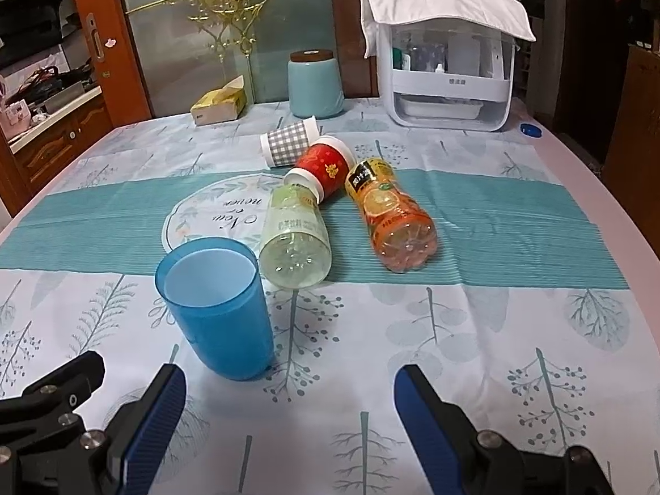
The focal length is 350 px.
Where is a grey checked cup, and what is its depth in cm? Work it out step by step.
Position in the image: (289, 144)
Opposite edges: (262, 155), (320, 134)
Size in pixels = √((320 − 262)² + (155 − 134)²) = 62 px
True size ≈ 8.8 cm
Distance from the camera = focal length × true size ÷ size in pixels = 350 × 8.8 ÷ 62 = 49.7 cm
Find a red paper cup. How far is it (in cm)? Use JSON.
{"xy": [326, 167], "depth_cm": 39.7}
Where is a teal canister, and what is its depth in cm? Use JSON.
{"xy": [314, 82], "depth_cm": 59.4}
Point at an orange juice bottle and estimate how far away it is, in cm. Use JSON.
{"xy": [394, 215], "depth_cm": 30.1}
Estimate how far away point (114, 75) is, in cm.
76.1
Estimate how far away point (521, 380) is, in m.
0.230
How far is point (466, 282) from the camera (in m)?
0.311
